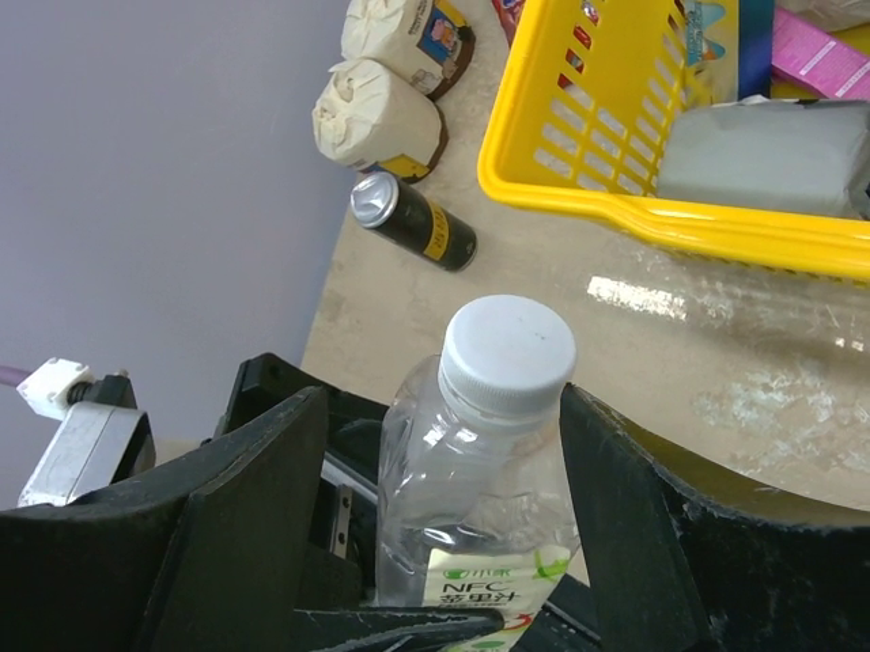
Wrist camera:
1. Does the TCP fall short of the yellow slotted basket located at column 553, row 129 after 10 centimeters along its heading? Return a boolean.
True
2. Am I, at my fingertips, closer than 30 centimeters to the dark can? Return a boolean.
False
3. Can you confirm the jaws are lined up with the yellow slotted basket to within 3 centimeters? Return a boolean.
False
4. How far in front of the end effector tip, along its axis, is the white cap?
About 1.7 centimeters.
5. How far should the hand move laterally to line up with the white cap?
2.0 centimeters to the right.
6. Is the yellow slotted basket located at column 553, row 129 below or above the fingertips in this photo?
Above.
